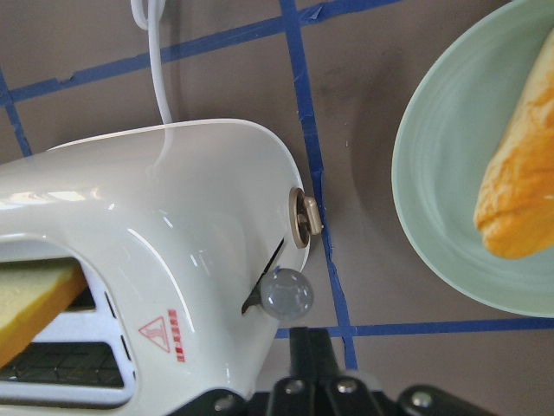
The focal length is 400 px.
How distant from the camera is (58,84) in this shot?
31.6 cm

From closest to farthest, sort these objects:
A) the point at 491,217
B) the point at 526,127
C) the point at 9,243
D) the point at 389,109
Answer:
the point at 9,243
the point at 526,127
the point at 491,217
the point at 389,109

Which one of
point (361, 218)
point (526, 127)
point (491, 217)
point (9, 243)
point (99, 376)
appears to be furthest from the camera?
point (361, 218)

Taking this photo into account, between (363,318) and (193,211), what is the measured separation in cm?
21.0

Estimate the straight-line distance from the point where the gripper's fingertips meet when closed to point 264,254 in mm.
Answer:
55

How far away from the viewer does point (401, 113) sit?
0.871 ft

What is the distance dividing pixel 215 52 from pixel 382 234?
176 millimetres

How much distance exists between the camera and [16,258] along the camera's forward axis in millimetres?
168

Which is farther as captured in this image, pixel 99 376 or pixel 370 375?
pixel 370 375

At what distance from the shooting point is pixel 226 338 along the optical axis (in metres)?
0.16

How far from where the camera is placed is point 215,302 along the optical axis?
15.8 cm

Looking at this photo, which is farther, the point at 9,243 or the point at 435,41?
the point at 435,41

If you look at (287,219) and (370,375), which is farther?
(370,375)

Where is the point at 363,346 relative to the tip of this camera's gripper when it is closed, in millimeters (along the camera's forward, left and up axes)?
(173, -57, -57)

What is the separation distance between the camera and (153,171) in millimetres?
173

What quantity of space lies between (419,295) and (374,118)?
139 mm

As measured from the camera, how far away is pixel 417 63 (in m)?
0.25

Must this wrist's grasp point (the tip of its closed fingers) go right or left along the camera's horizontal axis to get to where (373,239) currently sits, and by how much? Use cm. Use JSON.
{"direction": "right", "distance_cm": 5.7}

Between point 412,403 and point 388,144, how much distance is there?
0.650 feet

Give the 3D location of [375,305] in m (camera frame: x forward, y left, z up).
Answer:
(0.317, -0.074, -0.079)

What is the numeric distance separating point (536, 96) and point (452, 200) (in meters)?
0.08

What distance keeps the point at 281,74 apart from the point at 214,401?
22.1 cm

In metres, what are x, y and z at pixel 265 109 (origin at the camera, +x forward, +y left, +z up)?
(0.284, 0.012, 0.068)

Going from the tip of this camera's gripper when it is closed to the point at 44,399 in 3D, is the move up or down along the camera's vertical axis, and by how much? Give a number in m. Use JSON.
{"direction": "down", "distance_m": 0.039}

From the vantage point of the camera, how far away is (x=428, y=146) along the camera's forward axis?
0.26m

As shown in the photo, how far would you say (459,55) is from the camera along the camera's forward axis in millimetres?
230

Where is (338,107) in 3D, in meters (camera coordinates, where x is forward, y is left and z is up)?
(0.272, -0.039, 0.067)
